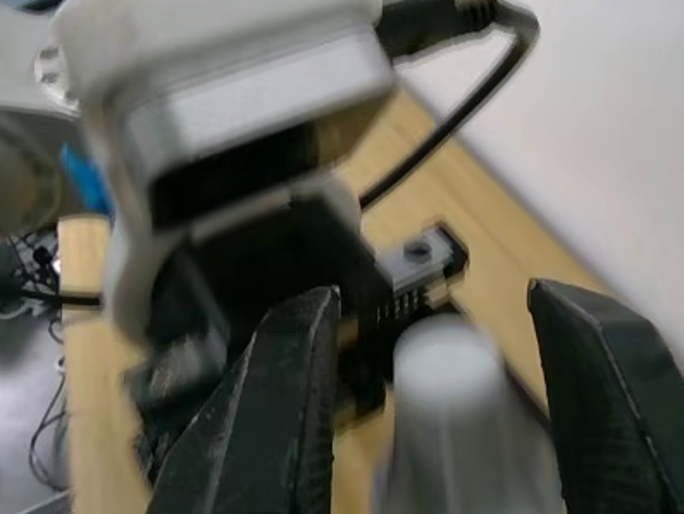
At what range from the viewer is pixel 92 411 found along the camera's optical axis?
0.38m

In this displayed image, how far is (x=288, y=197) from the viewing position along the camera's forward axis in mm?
143

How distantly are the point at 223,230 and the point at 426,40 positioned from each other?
0.183ft

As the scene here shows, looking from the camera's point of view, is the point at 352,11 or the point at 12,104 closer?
the point at 352,11

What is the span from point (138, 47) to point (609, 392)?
0.07 m

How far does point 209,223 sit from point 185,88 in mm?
45

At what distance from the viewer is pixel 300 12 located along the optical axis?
0.10m

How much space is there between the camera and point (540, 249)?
0.41 meters

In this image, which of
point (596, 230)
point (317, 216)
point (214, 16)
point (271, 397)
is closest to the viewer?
point (271, 397)

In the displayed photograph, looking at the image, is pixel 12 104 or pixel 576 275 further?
pixel 576 275

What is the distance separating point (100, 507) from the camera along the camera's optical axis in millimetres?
333

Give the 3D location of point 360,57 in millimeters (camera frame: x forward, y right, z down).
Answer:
(102, 3, -31)

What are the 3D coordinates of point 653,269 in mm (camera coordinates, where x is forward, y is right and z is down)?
(342, 163, 7)

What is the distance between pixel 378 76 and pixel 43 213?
135 millimetres

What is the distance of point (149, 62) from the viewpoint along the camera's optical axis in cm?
9.2

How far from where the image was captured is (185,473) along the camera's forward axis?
6.7cm

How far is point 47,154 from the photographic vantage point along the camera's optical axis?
0.606ft
